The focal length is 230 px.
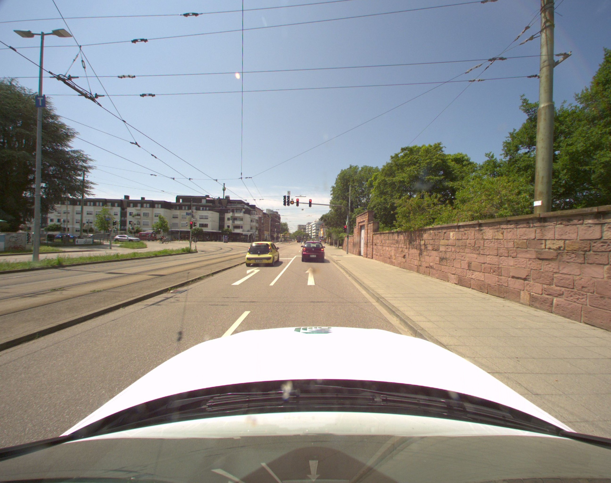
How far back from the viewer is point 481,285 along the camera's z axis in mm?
6231

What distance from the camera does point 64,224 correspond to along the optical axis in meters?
72.1

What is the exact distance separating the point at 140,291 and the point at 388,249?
39.6 feet

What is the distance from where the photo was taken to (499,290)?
5.64 metres

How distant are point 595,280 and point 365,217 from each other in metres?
16.1

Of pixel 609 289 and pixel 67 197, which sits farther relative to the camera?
pixel 67 197

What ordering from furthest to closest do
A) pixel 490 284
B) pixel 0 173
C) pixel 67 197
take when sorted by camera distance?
pixel 67 197, pixel 0 173, pixel 490 284

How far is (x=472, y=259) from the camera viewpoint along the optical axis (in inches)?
260

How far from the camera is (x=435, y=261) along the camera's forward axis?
8.59 meters

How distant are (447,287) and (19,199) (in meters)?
43.6

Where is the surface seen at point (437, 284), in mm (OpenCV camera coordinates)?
(4053, 1391, 7229)

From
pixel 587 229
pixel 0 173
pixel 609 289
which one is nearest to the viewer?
pixel 609 289

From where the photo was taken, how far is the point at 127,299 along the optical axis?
18.6 ft

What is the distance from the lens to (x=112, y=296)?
5.88m

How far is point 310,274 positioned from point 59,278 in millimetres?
9237

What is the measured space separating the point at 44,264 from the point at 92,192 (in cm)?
2935

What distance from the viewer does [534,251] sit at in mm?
4759

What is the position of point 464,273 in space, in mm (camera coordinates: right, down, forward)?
(4696, 985, 6927)

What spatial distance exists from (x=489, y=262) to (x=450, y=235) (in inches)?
72.2

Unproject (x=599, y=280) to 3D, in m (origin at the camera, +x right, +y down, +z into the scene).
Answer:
(4.67, 0.64, 3.68)

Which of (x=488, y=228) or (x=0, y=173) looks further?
(x=0, y=173)

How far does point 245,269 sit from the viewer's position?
11979mm

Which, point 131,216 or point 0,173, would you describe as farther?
point 131,216
